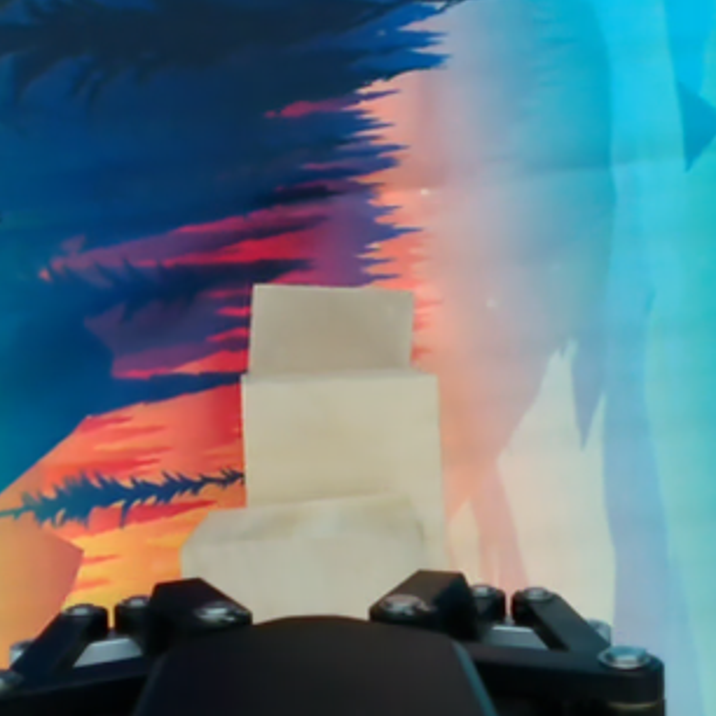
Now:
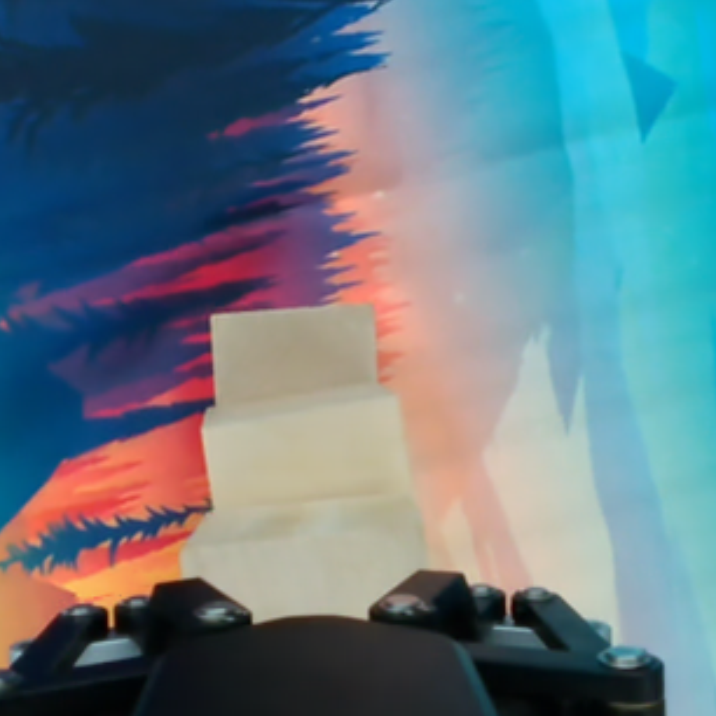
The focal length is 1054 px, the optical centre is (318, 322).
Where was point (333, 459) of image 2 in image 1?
[368, 433]
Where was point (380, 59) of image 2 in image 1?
[440, 60]
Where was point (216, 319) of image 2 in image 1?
[258, 289]
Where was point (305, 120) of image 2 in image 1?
[361, 110]
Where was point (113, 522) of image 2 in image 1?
[128, 483]
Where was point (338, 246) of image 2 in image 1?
[379, 238]
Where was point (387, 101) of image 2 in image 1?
[442, 101]
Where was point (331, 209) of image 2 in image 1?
[376, 200]
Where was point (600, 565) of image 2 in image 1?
[602, 579]
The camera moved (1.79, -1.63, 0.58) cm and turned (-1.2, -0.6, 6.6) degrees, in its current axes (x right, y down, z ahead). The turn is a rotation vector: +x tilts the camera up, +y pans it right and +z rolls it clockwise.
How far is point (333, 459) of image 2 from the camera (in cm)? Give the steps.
Match in image 1: (368, 433)
Lens distortion: small
With the camera's turn undone = (368, 433) rotated by (1.2, 0.6, -6.6) degrees = (390, 404)
Parallax in x = 390 - 333 = 57 px
Pixels from centre = 390 - 318 = 72 px
Depth = (focal length × move right - pixels from centre × move ahead) / parallax = (1054 × 1.79 - 72 × 0.58) / 57 = (1886.66 - 41.76) / 57 = 1844.9 / 57 = 32.4 cm
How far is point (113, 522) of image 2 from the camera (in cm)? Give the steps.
Match in image 1: (128, 483)
Lens distortion: small
With the camera's turn undone = (128, 483) rotated by (1.2, 0.6, -6.6) degrees = (158, 480)
Parallax in x = 158 - 113 = 45 px
Pixels from centre = 158 - 318 = -160 px
Depth = (focal length × move right - pixels from centre × move ahead) / parallax = (1054 × 1.79 - (-160) × 0.58) / 45 = (1886.66 - (-92.8)) / 45 = 1979.46 / 45 = 44.0 cm
